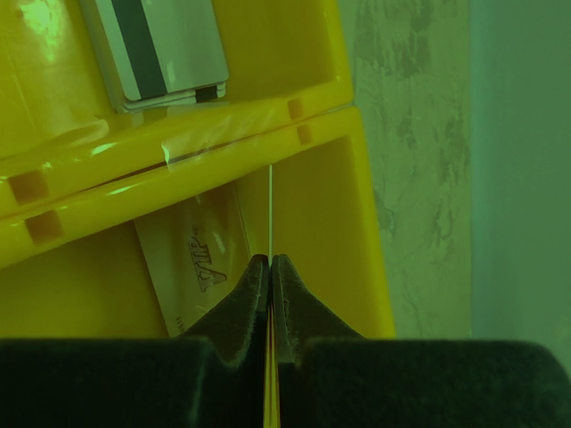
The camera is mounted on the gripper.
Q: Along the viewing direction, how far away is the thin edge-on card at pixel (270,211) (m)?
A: Around 0.204 meters
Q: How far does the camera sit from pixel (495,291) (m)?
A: Around 0.453 meters
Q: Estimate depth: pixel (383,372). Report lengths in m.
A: Around 0.032 meters
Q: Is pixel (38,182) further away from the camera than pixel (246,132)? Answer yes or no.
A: No
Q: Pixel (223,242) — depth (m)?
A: Around 0.213 meters
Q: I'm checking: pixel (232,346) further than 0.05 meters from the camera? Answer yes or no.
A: Yes
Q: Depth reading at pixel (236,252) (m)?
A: Around 0.218 meters
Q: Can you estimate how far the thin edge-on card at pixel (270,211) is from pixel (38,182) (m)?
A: Around 0.120 meters
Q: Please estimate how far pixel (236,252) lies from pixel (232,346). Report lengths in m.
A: Around 0.148 meters
